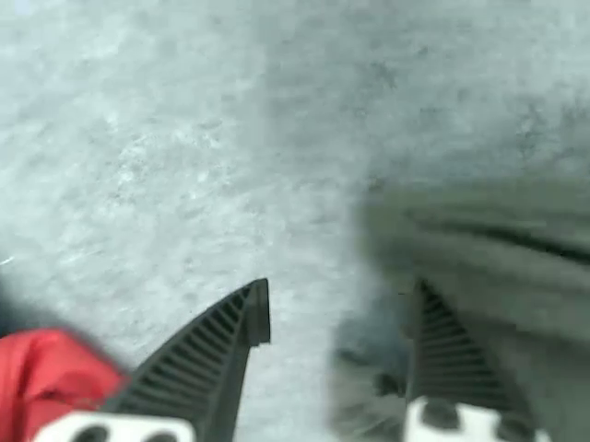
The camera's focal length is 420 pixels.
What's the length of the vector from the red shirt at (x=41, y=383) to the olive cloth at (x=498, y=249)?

210 mm

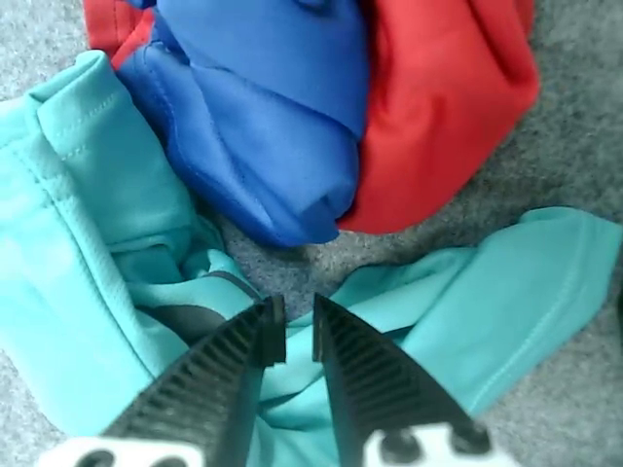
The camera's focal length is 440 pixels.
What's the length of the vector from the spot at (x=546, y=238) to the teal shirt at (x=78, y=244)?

142 mm

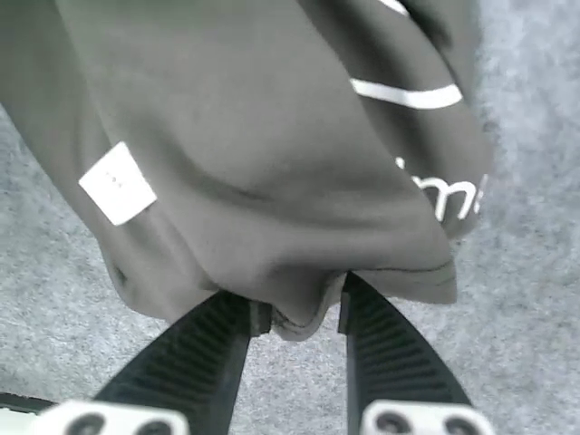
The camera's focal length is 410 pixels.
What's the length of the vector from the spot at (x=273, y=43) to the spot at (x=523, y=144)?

88 mm

